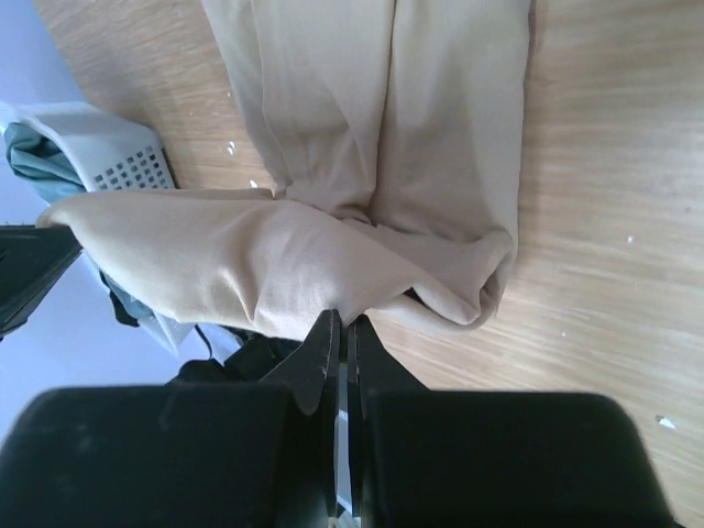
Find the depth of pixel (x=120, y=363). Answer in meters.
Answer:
About 0.780 meters
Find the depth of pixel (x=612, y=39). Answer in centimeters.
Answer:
About 17.3 centimeters
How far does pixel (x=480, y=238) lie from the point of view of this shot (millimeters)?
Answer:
About 264 millimeters
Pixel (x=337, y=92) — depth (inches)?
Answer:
About 11.1 inches
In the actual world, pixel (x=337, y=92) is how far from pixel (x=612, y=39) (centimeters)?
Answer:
About 16.1 centimeters
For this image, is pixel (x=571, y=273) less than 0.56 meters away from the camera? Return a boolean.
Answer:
True
